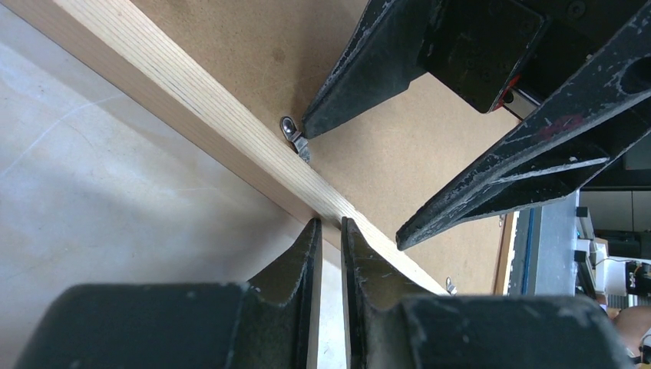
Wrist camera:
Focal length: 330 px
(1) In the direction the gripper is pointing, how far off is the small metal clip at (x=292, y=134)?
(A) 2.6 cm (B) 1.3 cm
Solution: A
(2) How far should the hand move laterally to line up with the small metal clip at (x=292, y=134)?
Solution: 1.6 cm left.
